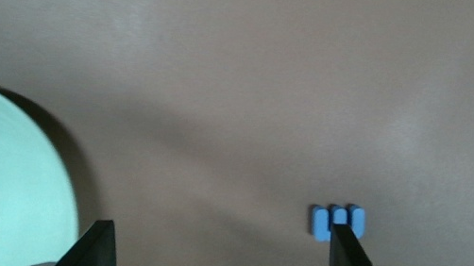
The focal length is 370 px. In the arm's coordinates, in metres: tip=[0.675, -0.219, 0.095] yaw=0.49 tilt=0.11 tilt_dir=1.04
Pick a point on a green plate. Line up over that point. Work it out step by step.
Green plate: at (9, 212)
Going straight down, the gripper lands at: (219, 185)
Error right in the image ≈ -0.143 m
Error up in the image ≈ -0.012 m
Image right, in the arm's axes = (cos(yaw), sin(yaw)) = (cos(0.49), sin(0.49)) = (0.882, 0.471)
Image up, in the arm's axes = (-sin(yaw), cos(yaw)) = (-0.471, 0.882)
Move = error right * image right + error up * image up = -0.143 * (0.882, 0.471) + (-0.012) * (-0.471, 0.882) = (-0.120, -0.078) m
Target = tip + move = (0.675, -0.219) + (-0.120, -0.078) = (0.555, -0.297) m
Distance to move = sqrt((-0.120)^2 + (-0.078)^2) = 0.143 m
Lined up before moving (within 0.02 m)? 0.143 >= 0.02, so no
